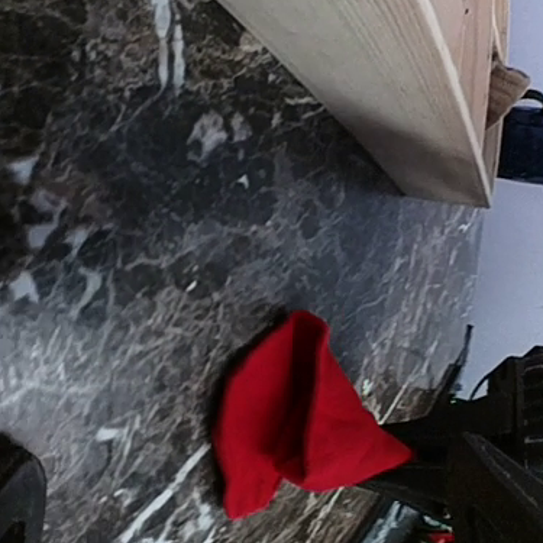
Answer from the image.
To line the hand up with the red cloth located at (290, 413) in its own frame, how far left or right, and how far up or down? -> right by 0.020 m / down by 0.063 m
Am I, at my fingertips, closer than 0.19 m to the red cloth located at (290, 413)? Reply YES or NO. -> YES
